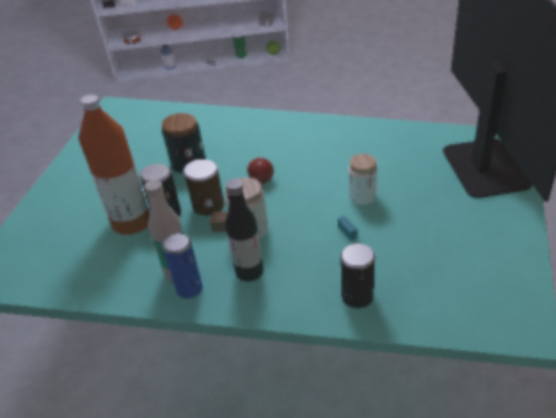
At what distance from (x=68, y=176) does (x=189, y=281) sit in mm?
550

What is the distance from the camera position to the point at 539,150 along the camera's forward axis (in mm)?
1232

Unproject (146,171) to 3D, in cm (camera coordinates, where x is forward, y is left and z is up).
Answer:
(141.3, 27.7, 7.7)

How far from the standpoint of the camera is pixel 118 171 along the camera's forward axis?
134.2 cm

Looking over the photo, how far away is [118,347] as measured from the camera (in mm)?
1971

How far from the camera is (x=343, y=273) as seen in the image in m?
1.170

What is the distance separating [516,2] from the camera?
49.34 inches

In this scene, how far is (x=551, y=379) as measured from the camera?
171.0 cm

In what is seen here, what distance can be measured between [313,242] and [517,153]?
0.494 meters

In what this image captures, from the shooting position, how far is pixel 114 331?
6.633 feet

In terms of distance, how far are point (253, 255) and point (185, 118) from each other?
0.461 metres

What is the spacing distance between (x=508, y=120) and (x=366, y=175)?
13.45 inches

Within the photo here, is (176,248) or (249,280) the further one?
(249,280)

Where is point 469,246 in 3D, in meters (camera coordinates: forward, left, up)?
(1.322, -0.421, -0.080)

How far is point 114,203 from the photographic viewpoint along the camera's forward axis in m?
1.389
